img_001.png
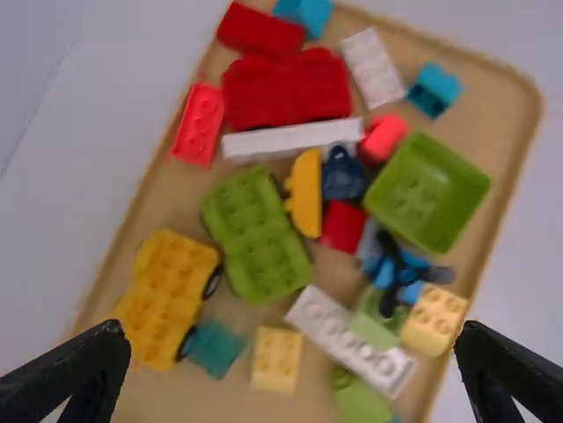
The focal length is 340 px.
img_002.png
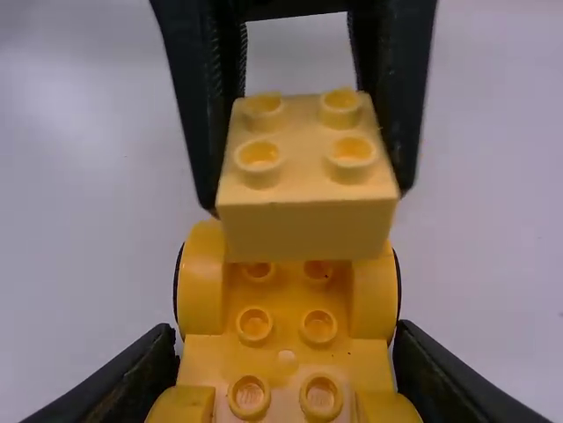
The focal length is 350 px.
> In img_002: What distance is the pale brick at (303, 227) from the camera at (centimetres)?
The camera is 6.7 centimetres from the pale brick at (303, 227).
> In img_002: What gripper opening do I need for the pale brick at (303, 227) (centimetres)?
My estimate is 3.3 centimetres.
